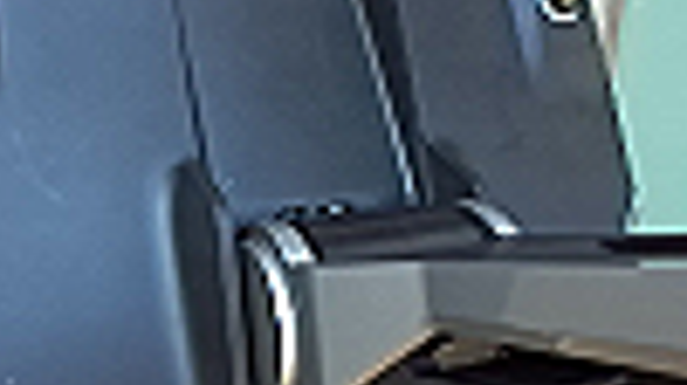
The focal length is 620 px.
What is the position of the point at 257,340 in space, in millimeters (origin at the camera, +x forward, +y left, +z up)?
(369, 52, -89)

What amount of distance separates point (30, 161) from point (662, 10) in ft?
3.157

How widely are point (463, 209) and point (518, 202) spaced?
0.114 metres

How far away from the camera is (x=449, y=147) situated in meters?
0.537

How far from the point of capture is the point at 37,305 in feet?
1.180

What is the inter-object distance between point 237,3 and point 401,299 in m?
0.327

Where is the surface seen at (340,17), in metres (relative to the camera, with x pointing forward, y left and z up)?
(0.561, 0.005, 0.153)

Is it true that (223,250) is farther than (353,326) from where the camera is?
Yes

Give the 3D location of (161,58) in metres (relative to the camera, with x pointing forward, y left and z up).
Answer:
(0.434, 0.129, 0.095)

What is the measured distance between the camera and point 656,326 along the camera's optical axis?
192 millimetres

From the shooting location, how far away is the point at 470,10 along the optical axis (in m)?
0.580

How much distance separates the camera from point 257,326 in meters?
0.367

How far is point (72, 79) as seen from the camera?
400mm

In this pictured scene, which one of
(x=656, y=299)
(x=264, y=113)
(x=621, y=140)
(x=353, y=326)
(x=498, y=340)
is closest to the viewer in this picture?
(x=656, y=299)

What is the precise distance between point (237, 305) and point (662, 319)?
0.798 feet

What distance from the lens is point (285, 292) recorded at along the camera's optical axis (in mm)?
347

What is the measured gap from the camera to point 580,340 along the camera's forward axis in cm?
21.3

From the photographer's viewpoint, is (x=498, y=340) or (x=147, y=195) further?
(x=147, y=195)

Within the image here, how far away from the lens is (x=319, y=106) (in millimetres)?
524

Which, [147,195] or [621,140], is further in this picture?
[621,140]

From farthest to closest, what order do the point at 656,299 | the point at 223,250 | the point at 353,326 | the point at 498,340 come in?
the point at 223,250
the point at 353,326
the point at 498,340
the point at 656,299

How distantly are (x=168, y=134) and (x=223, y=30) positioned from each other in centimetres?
12.2

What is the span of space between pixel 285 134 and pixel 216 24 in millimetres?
104
